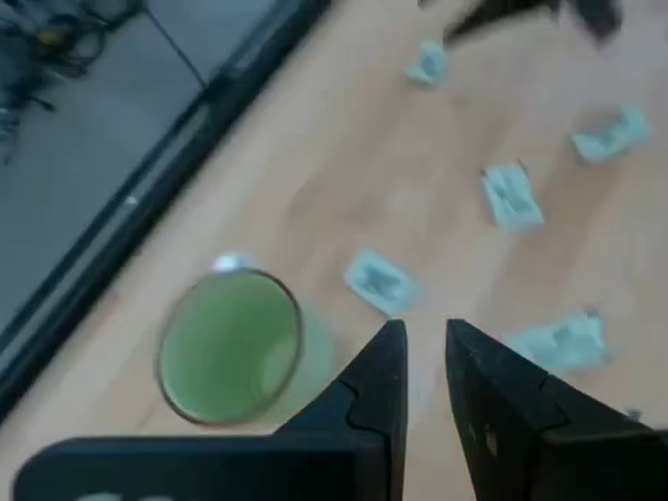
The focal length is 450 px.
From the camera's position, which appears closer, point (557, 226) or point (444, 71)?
point (557, 226)

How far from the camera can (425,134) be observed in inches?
15.58

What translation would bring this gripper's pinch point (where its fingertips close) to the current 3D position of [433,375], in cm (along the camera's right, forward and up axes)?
(4.8, 20.0, -6.6)

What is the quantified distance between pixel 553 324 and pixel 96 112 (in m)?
2.141

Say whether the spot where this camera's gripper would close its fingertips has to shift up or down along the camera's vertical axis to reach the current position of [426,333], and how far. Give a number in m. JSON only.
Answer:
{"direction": "down", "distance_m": 0.040}

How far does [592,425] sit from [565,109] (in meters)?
0.376

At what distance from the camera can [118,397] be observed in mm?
378

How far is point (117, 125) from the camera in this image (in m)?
1.911

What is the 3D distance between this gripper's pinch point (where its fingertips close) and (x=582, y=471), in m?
0.063

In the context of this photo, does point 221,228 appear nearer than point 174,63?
Yes

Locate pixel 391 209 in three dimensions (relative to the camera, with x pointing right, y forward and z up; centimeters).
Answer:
(4.9, 37.4, 3.4)

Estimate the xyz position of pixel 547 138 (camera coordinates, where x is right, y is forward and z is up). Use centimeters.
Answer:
(17.7, 35.7, 9.3)

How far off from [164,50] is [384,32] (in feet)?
6.178

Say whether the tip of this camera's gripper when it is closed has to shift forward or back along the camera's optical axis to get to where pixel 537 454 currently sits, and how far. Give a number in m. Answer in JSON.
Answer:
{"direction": "back", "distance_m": 0.052}

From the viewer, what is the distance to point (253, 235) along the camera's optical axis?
1.331ft

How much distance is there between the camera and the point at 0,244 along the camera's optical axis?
180.3 cm

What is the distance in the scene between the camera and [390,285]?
1.128 feet

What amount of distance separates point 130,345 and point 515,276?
31.9 cm

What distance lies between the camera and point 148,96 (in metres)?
1.938

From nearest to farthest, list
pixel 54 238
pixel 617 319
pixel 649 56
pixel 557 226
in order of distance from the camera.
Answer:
1. pixel 617 319
2. pixel 557 226
3. pixel 649 56
4. pixel 54 238

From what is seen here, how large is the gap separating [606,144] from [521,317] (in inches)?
6.31

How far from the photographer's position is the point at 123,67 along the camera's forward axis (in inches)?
81.99

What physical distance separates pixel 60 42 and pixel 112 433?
250.1 centimetres

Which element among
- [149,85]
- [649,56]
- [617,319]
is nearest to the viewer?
[617,319]

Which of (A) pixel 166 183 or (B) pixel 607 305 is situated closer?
(B) pixel 607 305

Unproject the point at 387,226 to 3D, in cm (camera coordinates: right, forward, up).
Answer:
(4.5, 36.8, 2.0)

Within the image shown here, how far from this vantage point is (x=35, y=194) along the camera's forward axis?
6.148ft
